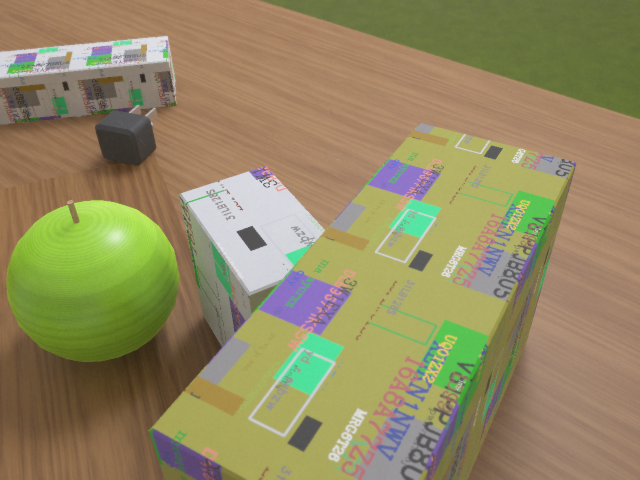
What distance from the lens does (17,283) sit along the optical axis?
0.261 meters

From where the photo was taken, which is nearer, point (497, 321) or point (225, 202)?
point (497, 321)

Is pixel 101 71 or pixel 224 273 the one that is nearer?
pixel 224 273

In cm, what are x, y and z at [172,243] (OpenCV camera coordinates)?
(-8.2, 0.2, 36.0)

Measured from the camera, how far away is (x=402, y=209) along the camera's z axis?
21.7 centimetres

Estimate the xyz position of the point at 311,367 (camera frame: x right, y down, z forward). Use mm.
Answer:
(-2, 33, 167)

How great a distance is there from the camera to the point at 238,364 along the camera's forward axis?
0.552 ft

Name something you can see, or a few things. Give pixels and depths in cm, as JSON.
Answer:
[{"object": "charger", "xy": [127, 136], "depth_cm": 40.4}]

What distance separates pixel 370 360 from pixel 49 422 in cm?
17.0

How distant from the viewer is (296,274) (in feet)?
0.636

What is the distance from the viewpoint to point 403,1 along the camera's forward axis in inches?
109.16

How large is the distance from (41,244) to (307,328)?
13.9 centimetres

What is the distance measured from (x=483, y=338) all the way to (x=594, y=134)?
0.317 m

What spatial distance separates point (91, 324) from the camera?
259 millimetres

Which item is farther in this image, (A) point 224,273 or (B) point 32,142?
(B) point 32,142

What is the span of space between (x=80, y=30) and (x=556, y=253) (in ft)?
1.545

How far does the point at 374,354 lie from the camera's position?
0.170 meters

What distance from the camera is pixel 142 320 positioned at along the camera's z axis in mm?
270
